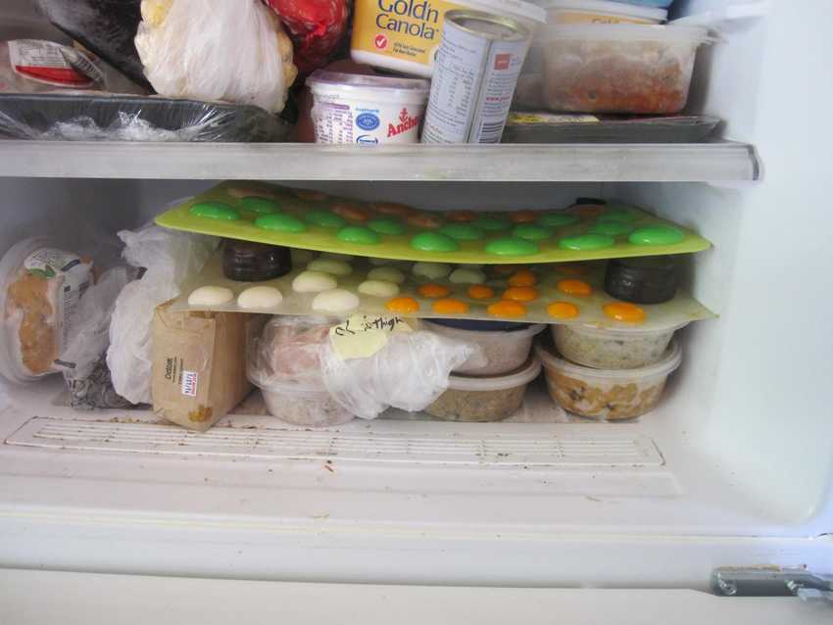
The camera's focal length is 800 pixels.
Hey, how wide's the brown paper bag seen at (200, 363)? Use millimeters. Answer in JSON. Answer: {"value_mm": 88}
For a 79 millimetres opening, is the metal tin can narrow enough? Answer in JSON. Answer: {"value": true}
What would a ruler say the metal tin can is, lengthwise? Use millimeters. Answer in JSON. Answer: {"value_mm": 100}
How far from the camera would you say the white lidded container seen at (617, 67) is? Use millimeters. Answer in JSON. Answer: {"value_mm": 703}
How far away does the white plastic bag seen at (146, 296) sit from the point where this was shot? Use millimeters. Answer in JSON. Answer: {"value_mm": 729}
